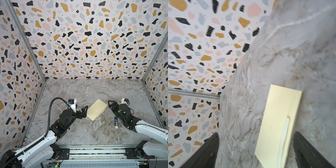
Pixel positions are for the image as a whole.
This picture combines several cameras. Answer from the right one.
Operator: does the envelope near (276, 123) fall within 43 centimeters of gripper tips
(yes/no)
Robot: yes
